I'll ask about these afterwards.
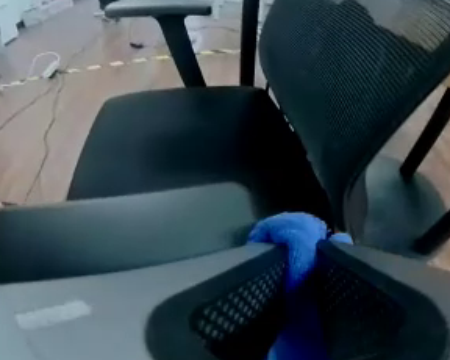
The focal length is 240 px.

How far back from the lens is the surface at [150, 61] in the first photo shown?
1.720 m.
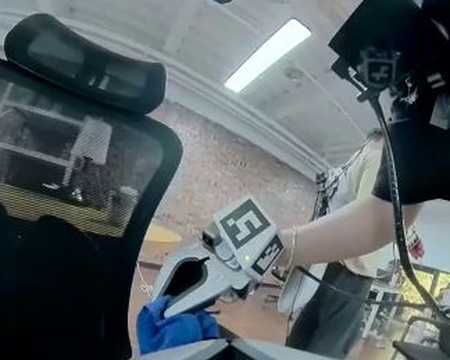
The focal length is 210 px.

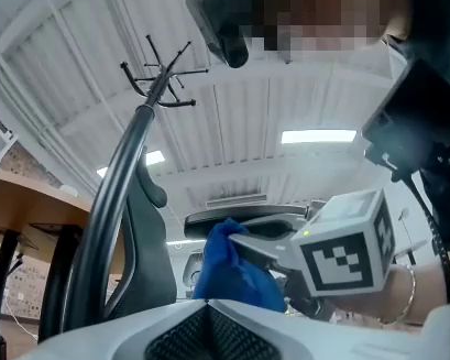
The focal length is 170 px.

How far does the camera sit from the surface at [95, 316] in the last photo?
0.109 m.
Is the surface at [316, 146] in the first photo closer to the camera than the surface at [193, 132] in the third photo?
Yes.
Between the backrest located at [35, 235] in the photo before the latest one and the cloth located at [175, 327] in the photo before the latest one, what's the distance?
0.289 m.
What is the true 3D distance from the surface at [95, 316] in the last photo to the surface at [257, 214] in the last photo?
0.269 m.
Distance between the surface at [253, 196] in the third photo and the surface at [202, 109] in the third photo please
2.225 m.
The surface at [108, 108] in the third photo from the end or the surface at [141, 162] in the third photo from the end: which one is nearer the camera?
The surface at [141, 162] in the third photo from the end.
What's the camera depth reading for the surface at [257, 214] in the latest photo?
0.267 m.
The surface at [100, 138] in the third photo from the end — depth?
0.543 m.
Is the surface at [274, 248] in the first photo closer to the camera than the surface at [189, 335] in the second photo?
Yes.
